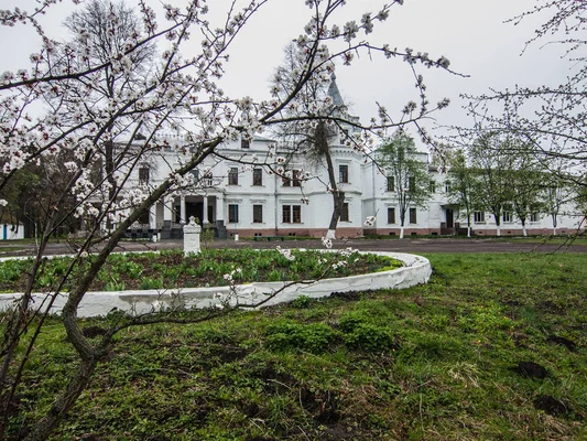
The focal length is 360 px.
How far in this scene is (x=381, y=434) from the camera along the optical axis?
2068 mm

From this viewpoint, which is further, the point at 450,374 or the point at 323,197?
the point at 323,197

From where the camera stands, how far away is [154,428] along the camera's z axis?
2.03 meters

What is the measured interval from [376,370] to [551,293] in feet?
14.6

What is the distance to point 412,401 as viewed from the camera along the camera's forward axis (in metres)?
2.41

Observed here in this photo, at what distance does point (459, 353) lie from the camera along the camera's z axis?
3.23 m

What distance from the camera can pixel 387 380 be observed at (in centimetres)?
270

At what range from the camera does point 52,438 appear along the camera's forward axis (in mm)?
1934

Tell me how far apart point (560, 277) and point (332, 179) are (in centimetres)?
1869

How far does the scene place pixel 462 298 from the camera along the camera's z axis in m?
5.28

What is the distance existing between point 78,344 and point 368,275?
4490 millimetres

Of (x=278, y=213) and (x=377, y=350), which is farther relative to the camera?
(x=278, y=213)

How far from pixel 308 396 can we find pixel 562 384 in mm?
1938

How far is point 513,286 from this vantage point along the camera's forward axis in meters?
6.30

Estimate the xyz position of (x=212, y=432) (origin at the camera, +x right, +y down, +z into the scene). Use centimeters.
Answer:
(-45, 117, 200)

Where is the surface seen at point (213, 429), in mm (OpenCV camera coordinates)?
(-452, 1171, 2029)

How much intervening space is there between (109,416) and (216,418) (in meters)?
0.62

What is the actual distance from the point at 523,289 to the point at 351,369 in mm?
4614

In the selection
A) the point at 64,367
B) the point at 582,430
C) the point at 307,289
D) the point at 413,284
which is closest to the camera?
the point at 582,430

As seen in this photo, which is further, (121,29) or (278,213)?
(278,213)

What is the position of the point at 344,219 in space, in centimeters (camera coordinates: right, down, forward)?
(475, -6, 3416)

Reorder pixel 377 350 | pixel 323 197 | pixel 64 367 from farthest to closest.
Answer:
1. pixel 323 197
2. pixel 377 350
3. pixel 64 367

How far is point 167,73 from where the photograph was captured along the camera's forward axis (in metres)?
2.45
